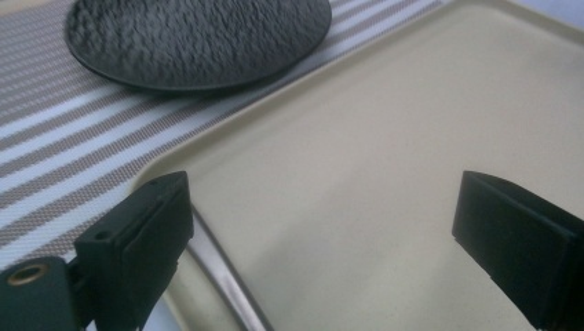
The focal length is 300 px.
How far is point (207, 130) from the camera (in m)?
0.181
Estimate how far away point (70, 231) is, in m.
0.156
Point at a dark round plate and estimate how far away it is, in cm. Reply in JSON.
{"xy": [163, 44], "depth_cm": 23.6}
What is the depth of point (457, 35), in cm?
27.2
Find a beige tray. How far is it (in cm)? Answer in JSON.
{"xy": [325, 174], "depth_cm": 18.0}
